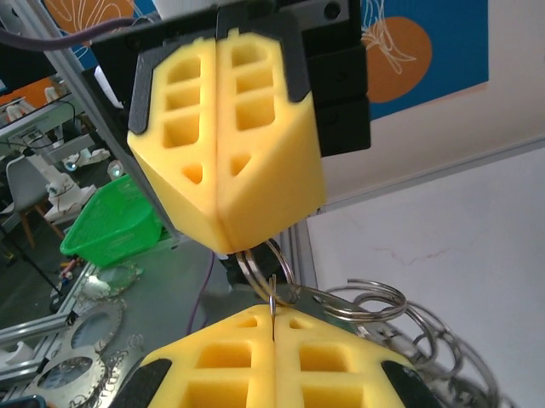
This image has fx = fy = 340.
[request] Camera-to-point (64, 393) range? (in cm) Round it. Just the number.
[reply] 58
[request] does point (530, 268) exceed 20 centimetres in distance from the camera
Write 1 for yes and 0 for no.
[reply] 1
[request] Work out whether point (57, 330) or point (117, 175) is the more distant one.
[reply] point (117, 175)
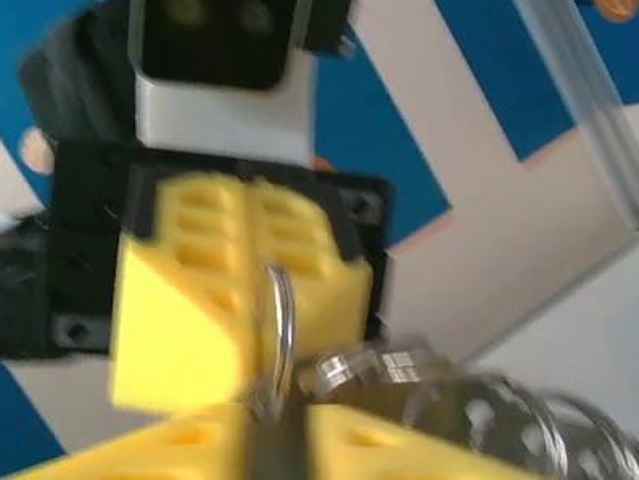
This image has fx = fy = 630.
[request] Camera-to-point (139, 326) range? (in cm) Round it. Just the number.
[reply] 12
[request] does point (342, 289) exceed 24 centimetres in distance from the camera
Write 1 for yes and 0 for no.
[reply] 0
[request] Work out whether point (482, 327) or point (32, 292) is the more distant one.
[reply] point (482, 327)
